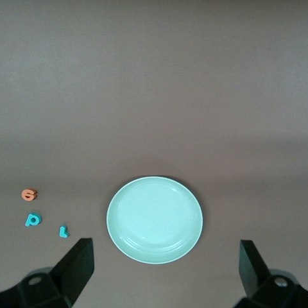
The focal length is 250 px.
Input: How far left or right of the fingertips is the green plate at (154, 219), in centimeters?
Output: My estimate is 5.0 centimeters to the left.
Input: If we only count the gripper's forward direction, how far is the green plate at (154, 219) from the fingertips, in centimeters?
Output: Roughly 35.7 centimeters.
